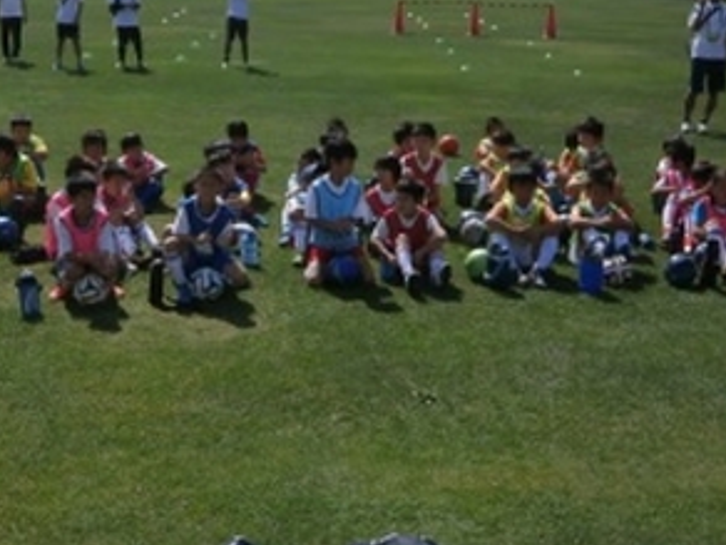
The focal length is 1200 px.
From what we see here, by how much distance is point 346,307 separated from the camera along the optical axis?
10.9 metres

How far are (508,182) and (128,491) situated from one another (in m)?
6.07

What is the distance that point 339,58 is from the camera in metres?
29.4

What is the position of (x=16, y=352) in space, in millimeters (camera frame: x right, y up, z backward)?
(-2740, -630, -9353)

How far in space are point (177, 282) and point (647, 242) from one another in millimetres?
5259

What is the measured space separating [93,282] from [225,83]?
1392 centimetres

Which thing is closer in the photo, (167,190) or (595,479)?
(595,479)

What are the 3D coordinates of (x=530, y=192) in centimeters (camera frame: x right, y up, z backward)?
(163, 78, -1184)

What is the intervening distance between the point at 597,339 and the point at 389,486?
11.3 feet

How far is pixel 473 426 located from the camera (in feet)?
27.2

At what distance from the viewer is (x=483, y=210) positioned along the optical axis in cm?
1395

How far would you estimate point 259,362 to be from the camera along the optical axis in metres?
9.36

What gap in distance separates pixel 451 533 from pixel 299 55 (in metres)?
23.9

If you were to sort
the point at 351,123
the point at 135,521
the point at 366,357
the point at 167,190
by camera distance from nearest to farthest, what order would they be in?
the point at 135,521 → the point at 366,357 → the point at 167,190 → the point at 351,123

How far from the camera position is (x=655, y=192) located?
1415 cm

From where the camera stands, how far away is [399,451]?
787 cm

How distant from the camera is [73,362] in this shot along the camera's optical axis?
920 cm

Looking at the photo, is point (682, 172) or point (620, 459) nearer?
point (620, 459)

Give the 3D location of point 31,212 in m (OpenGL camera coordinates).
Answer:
(-3.79, 0.68, -13.45)

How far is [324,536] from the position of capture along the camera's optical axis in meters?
6.71

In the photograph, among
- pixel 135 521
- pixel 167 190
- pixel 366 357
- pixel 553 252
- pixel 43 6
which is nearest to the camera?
pixel 135 521

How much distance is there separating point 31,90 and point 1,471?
1641 cm

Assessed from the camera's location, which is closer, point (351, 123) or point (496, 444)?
point (496, 444)
